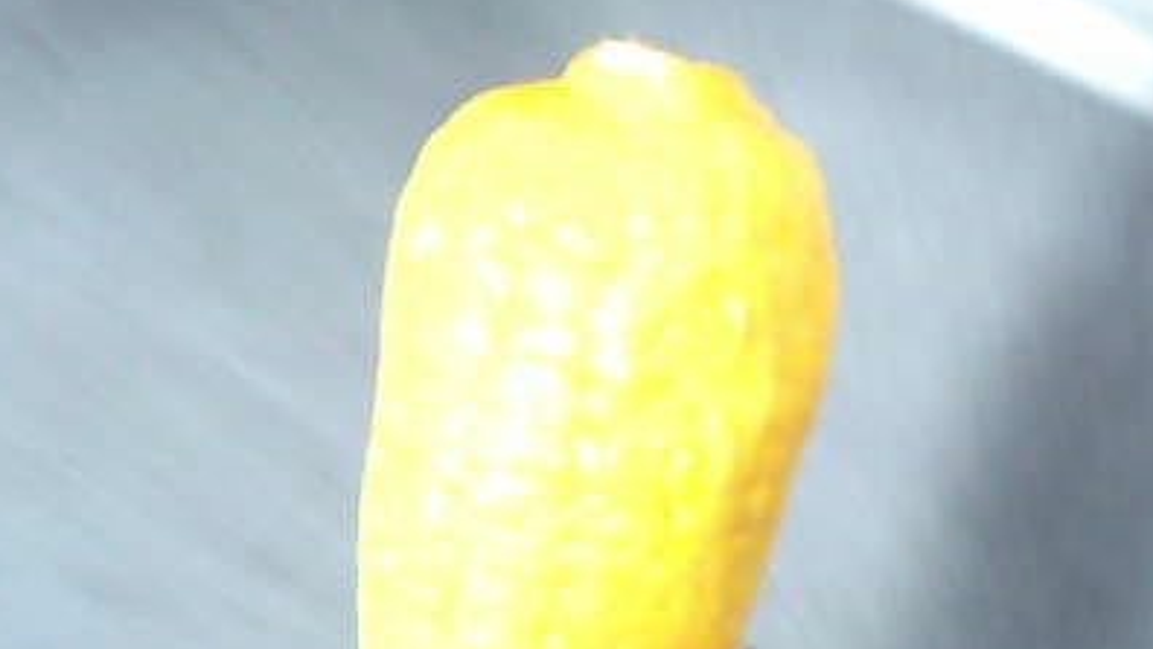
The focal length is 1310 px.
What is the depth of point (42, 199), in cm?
35.0
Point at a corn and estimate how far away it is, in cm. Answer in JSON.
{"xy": [598, 467], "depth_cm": 9.9}
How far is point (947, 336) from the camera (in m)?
0.298
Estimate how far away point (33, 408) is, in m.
0.342
